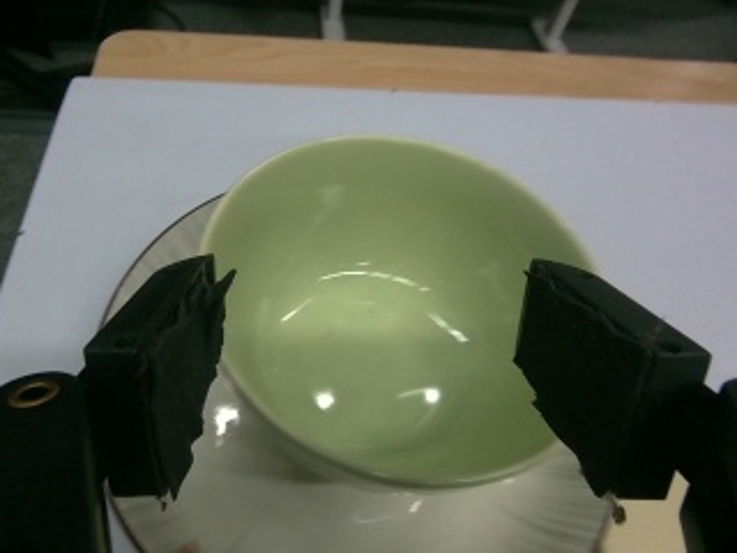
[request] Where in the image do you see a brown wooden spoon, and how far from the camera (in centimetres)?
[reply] not in view
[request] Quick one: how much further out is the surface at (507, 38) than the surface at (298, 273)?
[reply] 151.8 centimeters
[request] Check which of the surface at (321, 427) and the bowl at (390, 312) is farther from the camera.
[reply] the bowl at (390, 312)
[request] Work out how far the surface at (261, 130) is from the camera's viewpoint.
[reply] 28.4 centimeters
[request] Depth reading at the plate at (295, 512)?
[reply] 16.3 centimeters
